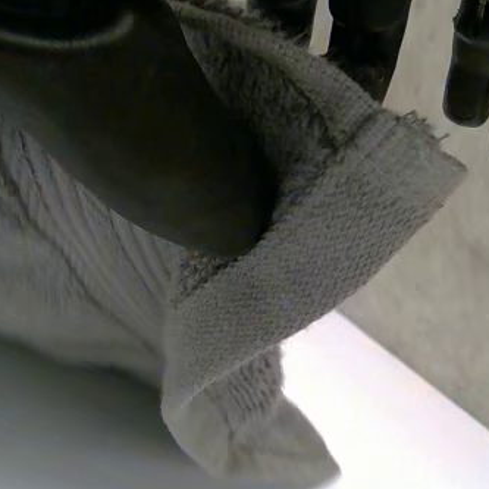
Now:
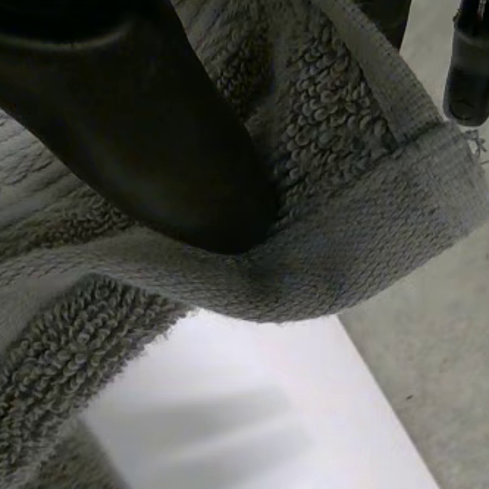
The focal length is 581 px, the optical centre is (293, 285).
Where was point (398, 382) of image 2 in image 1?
[446, 379]
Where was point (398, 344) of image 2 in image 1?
[436, 353]
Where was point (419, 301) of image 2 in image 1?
[438, 318]
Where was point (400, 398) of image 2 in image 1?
[451, 390]
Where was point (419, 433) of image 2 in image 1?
[474, 409]
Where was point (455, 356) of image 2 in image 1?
[478, 346]
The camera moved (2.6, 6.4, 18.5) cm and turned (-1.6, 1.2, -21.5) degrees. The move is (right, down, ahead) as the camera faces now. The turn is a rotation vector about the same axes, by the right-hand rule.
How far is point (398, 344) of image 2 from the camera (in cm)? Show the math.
In image 1: (436, 353)
Lens distortion: small
Corrected for the turn = (436, 353) rotated by (1.6, -1.2, 21.5) degrees = (391, 382)
Disparity in y = 382 − 344 = 38 px
Pixels from centre = 382 − 285 = 97 px
Depth = (focal length × move down − pixels from centre × move ahead) / disparity = (581 × 6.4 − 97 × 18.5) / 38 = (3718.4 − 1794.5) / 38 = 1923.9 / 38 = 50.6 cm
